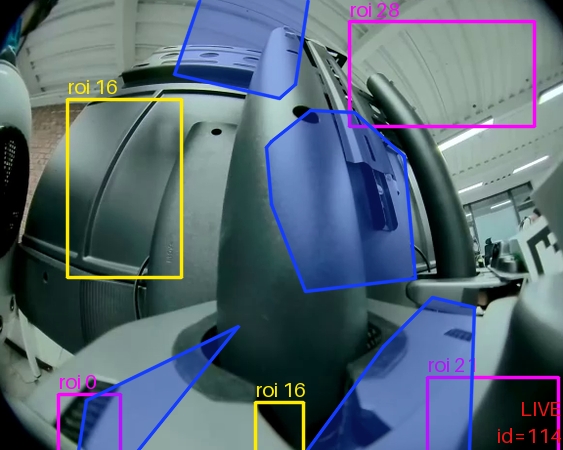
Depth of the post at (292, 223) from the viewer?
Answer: Approximately 6.6 cm.
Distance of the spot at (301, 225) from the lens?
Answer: Approximately 6.5 cm.
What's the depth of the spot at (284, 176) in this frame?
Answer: Approximately 7.0 cm.
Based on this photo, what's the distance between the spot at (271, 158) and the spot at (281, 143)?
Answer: Approximately 1.1 cm.
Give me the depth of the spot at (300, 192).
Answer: Approximately 6.8 cm.
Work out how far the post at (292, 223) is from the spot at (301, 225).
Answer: Approximately 0.4 cm.
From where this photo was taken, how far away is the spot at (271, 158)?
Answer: Approximately 7.2 cm.
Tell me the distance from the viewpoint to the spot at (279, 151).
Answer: Approximately 7.3 cm.
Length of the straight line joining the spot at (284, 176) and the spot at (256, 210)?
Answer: Approximately 2.2 cm.
